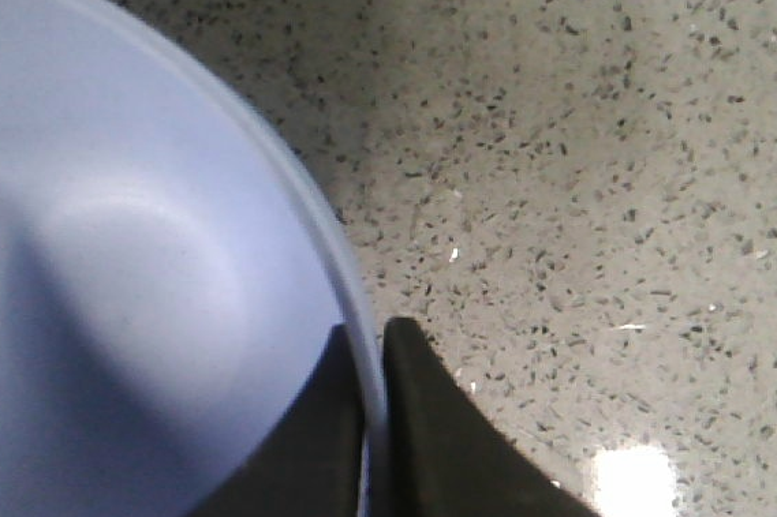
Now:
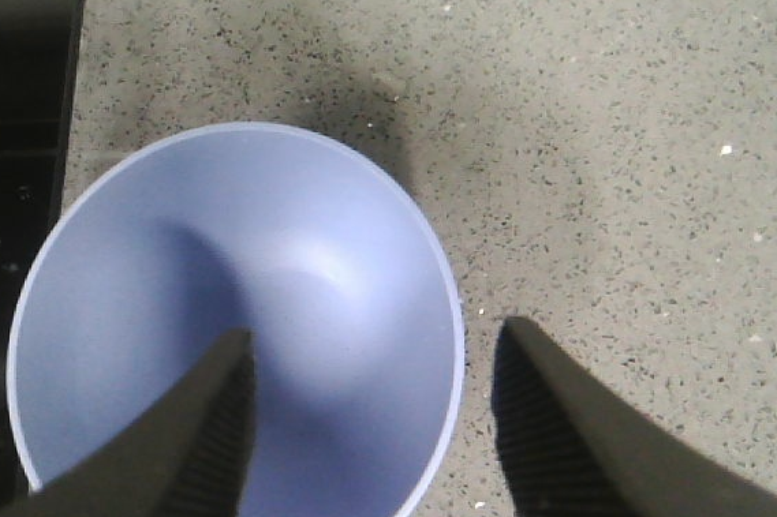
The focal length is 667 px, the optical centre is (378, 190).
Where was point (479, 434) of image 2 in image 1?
hidden
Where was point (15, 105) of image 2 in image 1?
out of view
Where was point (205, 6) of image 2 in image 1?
out of view
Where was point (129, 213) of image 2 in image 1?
out of view
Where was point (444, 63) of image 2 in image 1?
out of view
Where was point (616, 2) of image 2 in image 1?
out of view
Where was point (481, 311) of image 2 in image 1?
[453, 256]
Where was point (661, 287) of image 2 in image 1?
[756, 208]
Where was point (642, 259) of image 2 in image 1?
[727, 163]
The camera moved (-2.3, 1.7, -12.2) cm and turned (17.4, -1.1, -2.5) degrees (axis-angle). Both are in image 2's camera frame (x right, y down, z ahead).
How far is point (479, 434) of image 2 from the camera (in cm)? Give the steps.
Match in image 1: hidden, so can't triangulate
Depth: about 26.6 cm
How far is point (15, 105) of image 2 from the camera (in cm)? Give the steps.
Match in image 1: out of view, so can't triangulate
Depth: about 32.6 cm
